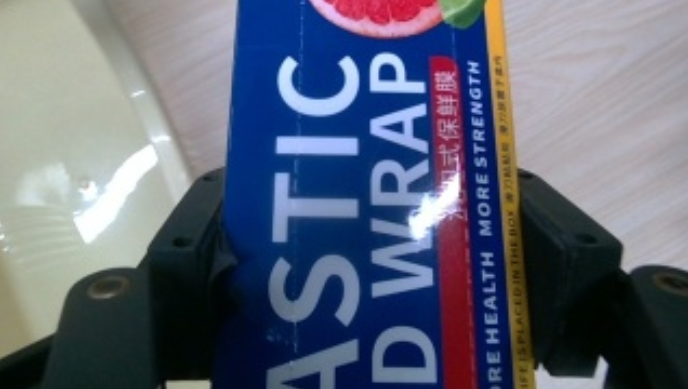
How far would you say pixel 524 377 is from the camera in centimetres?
8.2

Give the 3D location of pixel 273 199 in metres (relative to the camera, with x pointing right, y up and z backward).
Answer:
(-0.013, -0.001, -0.085)

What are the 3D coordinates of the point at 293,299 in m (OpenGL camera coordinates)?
(-0.009, -0.018, -0.082)

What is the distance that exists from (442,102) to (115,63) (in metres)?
0.141

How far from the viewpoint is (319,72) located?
0.091m

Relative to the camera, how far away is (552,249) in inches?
3.12

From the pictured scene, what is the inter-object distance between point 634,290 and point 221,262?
2.52 inches

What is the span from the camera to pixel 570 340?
0.266 ft

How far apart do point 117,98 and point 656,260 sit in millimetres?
433

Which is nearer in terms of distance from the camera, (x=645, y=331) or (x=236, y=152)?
(x=645, y=331)

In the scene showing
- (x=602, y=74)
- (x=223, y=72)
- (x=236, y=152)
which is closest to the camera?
(x=236, y=152)

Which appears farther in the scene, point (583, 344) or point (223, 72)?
point (223, 72)

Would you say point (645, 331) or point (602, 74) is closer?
point (645, 331)

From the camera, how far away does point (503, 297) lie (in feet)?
0.276

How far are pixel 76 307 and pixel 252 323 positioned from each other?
0.092 ft

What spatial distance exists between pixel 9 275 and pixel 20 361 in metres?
0.296

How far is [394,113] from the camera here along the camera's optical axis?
3.52 inches

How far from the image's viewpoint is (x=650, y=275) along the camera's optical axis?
0.241ft

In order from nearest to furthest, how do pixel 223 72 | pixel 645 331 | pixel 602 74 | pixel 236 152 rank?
pixel 645 331, pixel 236 152, pixel 223 72, pixel 602 74

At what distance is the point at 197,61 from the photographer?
1.070ft

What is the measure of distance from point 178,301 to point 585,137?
1.247 ft

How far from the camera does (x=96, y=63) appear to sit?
312 mm

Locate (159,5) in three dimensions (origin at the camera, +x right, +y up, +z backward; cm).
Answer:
(-13.2, 13.5, -32.0)
